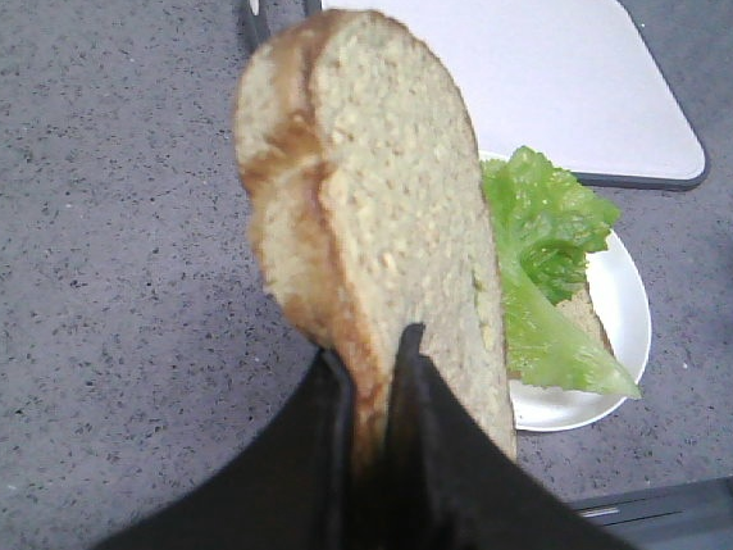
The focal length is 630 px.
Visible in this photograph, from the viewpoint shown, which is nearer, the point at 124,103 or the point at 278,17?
the point at 124,103

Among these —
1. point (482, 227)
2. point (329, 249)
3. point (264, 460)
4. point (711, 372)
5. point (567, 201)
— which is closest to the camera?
point (264, 460)

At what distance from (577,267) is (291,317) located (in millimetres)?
279

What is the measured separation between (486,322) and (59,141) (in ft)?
0.92

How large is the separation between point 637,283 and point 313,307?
12.65 inches

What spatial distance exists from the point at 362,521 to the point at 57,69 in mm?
355

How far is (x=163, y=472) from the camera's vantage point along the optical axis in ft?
0.90

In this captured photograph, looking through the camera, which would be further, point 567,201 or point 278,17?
point 278,17

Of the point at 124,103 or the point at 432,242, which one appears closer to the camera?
the point at 432,242

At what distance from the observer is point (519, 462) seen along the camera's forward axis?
336 millimetres

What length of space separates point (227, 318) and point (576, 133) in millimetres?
296

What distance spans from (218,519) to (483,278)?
0.11 metres

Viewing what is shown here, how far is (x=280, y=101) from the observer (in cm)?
11.2

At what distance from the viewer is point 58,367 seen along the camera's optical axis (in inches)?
11.22

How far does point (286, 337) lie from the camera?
1.058ft

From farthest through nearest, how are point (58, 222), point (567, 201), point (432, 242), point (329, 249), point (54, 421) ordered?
point (567, 201) > point (58, 222) > point (54, 421) > point (432, 242) > point (329, 249)

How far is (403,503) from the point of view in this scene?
94 millimetres

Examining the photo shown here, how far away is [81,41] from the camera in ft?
1.26

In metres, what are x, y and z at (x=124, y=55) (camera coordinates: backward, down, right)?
(-0.388, -0.135, -0.148)

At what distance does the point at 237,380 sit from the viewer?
0.30 metres

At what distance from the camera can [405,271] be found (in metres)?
0.13

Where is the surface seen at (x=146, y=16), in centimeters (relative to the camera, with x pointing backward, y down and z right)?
(-41.1, -16.9, -14.3)

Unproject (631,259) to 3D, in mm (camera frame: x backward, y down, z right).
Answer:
(-388, -10, 164)
